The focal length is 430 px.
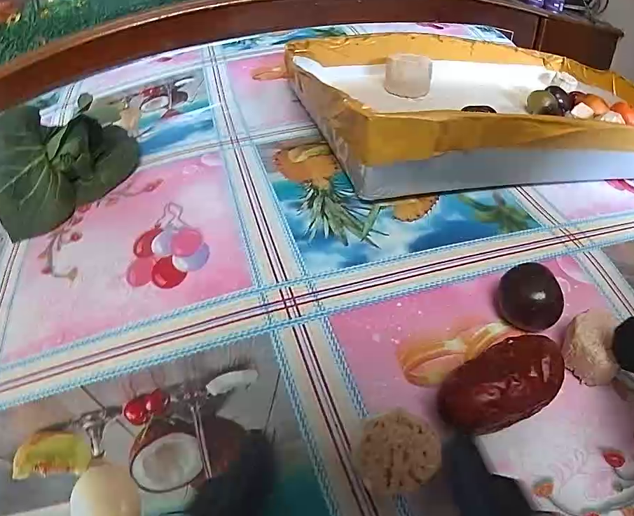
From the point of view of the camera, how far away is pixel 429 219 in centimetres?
20.6

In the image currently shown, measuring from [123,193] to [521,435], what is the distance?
23.6 centimetres

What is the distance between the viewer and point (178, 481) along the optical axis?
0.381 feet

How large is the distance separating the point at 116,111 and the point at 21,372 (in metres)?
0.187

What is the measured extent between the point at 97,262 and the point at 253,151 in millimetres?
116

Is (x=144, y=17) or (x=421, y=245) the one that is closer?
(x=421, y=245)

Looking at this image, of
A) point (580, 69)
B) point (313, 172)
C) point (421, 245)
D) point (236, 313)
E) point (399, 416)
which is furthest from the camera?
point (580, 69)

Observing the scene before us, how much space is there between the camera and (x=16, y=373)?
147mm

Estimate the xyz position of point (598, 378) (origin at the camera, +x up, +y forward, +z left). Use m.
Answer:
(-0.042, 0.131, -0.104)

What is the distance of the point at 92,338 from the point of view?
15.9 centimetres

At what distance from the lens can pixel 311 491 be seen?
0.113 meters

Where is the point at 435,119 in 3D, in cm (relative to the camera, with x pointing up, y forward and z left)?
(6.3, 18.1, -5.1)

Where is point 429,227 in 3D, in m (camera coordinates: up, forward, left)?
(0.015, 0.201, -0.053)

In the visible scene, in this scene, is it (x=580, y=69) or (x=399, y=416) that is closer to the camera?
(x=399, y=416)

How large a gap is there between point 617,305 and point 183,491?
19.4 centimetres

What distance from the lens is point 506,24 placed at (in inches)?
43.95

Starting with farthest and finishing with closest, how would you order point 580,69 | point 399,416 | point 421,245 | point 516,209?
point 580,69
point 516,209
point 421,245
point 399,416

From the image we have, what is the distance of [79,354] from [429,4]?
4.287ft

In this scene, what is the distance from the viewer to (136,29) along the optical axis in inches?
35.98

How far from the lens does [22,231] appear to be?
213 millimetres

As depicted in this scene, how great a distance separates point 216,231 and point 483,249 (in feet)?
0.412

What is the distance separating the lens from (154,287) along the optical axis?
0.178m

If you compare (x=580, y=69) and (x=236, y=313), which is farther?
(x=580, y=69)
